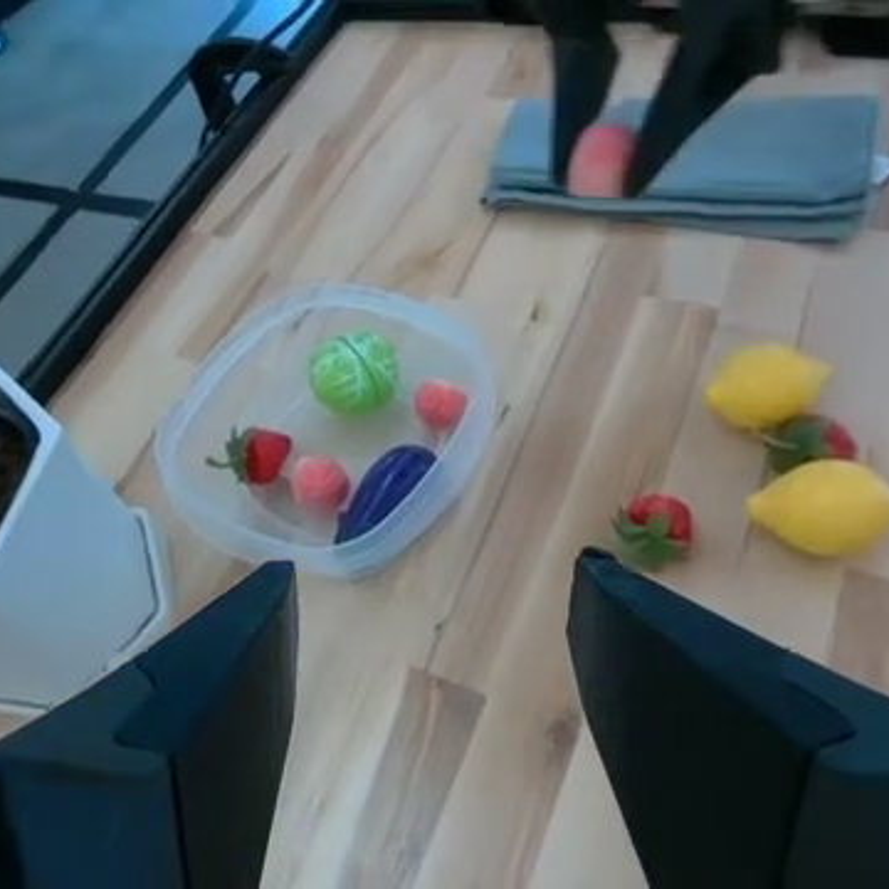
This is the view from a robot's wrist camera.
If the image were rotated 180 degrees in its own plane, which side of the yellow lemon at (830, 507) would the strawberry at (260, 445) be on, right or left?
Right.
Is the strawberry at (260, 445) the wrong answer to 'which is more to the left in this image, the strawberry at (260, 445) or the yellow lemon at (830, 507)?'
No.
